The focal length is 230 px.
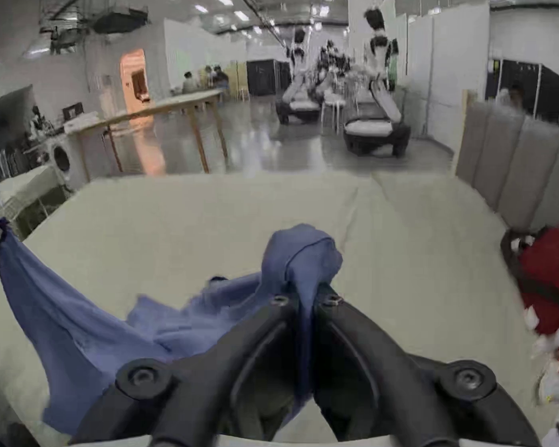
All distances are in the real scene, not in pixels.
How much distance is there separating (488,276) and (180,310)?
0.70 meters

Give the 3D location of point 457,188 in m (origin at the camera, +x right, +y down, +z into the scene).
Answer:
(0.689, -0.115, 0.687)

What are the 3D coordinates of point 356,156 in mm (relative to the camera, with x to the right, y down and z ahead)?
(809, -691, 2203)

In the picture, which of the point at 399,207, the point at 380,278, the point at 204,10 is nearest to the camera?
the point at 380,278

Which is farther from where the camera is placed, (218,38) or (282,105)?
(218,38)

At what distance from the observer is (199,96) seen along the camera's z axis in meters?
1.63

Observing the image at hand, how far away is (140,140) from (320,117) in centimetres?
375.9

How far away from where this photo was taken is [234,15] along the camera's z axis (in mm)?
5296

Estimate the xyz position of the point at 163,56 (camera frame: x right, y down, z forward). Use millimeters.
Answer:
(-3630, -4697, 4882)

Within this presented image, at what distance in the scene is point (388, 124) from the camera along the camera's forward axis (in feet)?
6.39

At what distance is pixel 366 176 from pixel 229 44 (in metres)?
8.07

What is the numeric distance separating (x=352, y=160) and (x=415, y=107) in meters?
1.73

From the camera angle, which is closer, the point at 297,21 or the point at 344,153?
the point at 344,153

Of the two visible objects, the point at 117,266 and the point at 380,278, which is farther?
the point at 117,266

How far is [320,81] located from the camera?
13.303 feet

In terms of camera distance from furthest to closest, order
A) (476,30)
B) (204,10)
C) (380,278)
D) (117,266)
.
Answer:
(204,10) → (476,30) → (117,266) → (380,278)

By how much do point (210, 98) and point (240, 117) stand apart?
10.618 feet

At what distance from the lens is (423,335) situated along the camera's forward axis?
334mm

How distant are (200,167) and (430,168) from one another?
2.46 m

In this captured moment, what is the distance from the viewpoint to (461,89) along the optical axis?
1.61 metres

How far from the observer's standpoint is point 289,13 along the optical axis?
532.5 cm

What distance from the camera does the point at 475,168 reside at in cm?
62.6

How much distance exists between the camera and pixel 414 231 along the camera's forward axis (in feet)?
1.84
